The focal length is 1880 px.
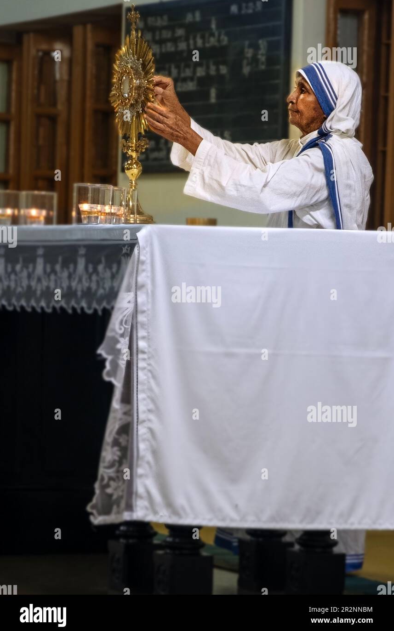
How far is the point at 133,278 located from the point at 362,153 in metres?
1.04

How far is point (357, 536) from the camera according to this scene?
5.73 meters

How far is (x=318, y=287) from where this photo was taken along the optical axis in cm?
454

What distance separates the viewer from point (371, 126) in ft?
34.0

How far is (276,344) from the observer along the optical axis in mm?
4489

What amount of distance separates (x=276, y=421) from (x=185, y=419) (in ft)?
0.76

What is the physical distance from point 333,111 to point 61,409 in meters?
1.53

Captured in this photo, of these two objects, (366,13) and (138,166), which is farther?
(366,13)

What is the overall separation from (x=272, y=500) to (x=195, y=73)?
23.1 feet

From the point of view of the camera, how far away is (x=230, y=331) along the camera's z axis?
445 cm

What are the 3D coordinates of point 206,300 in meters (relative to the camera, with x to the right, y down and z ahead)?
(0.02, -0.04, 4.41)

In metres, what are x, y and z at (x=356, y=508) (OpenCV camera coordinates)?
(0.39, 0.47, 4.55)

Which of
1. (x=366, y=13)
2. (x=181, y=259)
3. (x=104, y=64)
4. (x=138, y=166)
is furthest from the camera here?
(x=104, y=64)

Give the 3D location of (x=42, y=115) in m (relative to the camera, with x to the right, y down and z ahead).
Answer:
(-1.12, -1.46, 13.66)

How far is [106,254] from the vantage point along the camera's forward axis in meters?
4.83

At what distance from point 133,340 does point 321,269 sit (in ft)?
1.63

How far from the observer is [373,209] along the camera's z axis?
406 inches

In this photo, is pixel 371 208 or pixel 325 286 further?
pixel 371 208

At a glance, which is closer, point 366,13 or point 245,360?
point 245,360

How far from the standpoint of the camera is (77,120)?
13.2 m

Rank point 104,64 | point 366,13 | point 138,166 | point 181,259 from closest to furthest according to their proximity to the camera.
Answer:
1. point 181,259
2. point 138,166
3. point 366,13
4. point 104,64

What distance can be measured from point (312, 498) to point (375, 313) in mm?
479

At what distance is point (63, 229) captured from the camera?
16.1 feet
